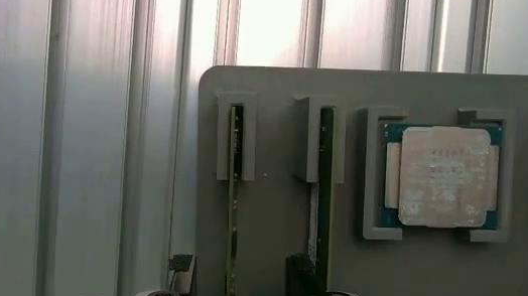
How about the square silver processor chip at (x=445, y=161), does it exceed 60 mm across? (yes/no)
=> No.
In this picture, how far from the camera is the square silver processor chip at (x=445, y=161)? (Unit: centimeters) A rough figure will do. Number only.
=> 17
